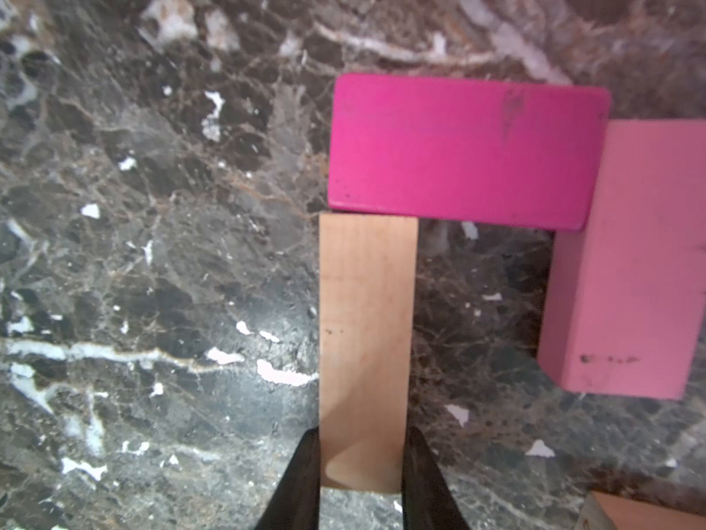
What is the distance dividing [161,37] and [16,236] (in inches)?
3.15

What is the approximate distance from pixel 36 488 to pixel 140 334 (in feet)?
0.282

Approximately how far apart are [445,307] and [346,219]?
0.131 ft

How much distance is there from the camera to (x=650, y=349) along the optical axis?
0.231 ft

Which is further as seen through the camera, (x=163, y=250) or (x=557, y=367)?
(x=163, y=250)

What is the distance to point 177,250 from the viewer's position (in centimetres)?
9.6

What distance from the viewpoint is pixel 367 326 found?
77mm

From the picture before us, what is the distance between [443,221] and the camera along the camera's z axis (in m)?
0.085

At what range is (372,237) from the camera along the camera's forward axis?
7.3 centimetres

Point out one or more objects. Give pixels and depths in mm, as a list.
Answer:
- magenta block [466,152]: 68 mm
- tan block [367,321]: 76 mm
- pink block [644,262]: 67 mm

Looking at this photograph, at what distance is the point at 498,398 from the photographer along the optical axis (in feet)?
0.299

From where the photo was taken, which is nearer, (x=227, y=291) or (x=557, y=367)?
(x=557, y=367)

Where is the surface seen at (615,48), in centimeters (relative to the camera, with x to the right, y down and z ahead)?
(6.5, -5.0, 7.4)

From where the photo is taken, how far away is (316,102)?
0.084 m

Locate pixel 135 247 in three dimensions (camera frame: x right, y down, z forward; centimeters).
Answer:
(-7.1, -0.5, 9.8)

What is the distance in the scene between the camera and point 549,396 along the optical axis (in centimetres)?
8.9

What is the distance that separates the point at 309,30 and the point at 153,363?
0.362ft

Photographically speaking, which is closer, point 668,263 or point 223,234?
point 668,263
